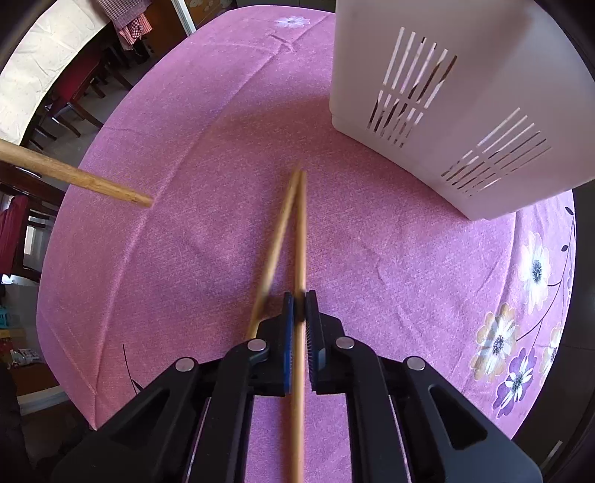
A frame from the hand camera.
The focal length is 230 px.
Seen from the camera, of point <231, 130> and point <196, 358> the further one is point <231, 130>.
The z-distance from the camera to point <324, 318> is 4 inches.
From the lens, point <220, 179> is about 6 inches away.
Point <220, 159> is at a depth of 6 inches.
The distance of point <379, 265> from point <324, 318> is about 2 inches.
